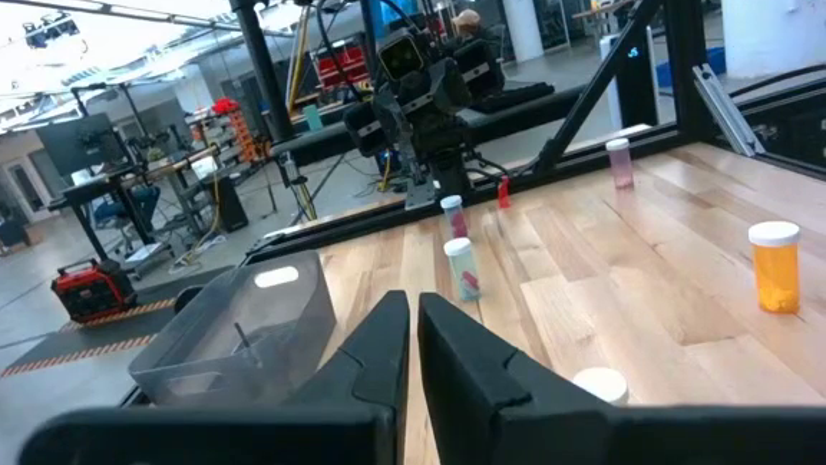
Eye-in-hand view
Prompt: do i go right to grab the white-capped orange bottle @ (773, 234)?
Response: Yes.

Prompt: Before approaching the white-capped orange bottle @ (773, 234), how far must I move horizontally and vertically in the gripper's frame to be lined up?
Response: Right: 0.23 meters; down: 0.04 meters.

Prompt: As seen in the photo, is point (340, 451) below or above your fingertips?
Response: Below.

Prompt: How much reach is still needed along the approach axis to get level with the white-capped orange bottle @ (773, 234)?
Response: Approx. 0.17 meters.

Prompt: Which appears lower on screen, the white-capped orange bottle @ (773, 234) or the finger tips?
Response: The finger tips.

